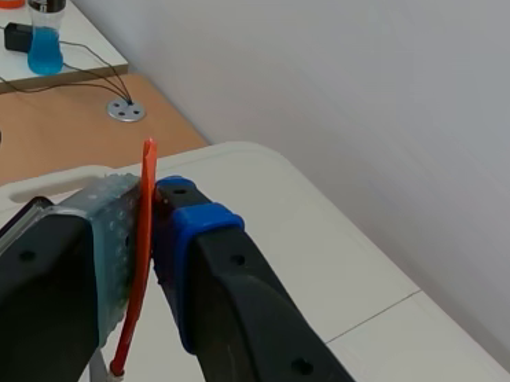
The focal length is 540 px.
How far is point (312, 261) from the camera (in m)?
0.549
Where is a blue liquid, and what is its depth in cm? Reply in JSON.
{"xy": [44, 57], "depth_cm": 106.3}
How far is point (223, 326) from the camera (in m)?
0.082
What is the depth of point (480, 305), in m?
0.657
